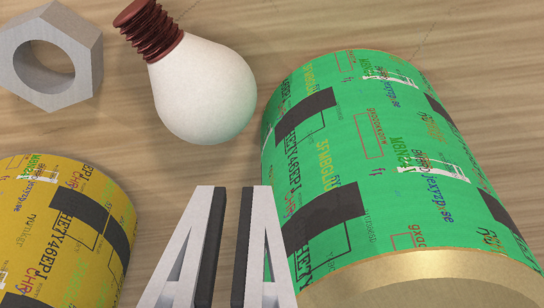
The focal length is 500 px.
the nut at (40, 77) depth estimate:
18.7 centimeters
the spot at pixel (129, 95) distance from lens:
20.2 centimeters
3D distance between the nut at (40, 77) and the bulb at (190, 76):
6.4 centimeters
